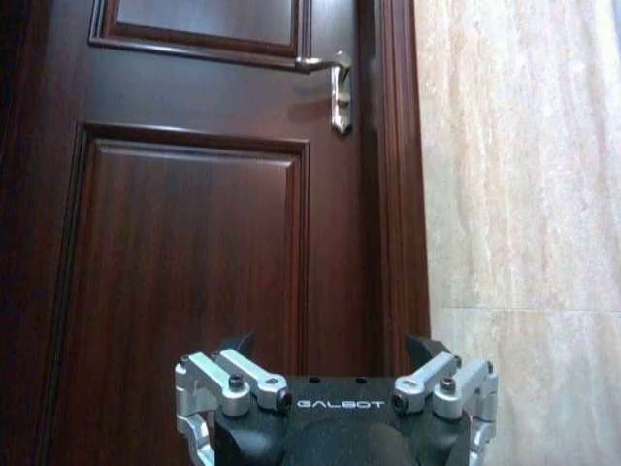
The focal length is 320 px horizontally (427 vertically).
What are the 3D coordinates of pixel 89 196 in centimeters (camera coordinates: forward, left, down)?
(58.1, 41.8, -5.5)

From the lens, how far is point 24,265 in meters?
0.545

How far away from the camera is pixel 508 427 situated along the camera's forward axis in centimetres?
53.5

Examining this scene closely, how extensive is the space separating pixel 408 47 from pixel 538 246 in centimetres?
37.7

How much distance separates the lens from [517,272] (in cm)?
58.6

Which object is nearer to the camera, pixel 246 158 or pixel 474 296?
pixel 474 296

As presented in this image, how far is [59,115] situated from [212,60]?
0.968 ft

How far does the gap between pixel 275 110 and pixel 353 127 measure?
16.9 cm

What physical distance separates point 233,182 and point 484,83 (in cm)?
52.7

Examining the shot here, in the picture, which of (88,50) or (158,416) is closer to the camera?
(158,416)

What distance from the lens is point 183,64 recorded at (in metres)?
0.649

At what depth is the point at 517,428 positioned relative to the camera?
53.7cm

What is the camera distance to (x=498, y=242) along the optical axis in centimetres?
58.9

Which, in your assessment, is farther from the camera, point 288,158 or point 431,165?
point 288,158

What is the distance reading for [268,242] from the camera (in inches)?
24.44

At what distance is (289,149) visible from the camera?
2.149ft

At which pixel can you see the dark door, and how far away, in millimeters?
(194, 242), 599 millimeters

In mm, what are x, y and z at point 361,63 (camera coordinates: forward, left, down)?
(691, -99, -283)
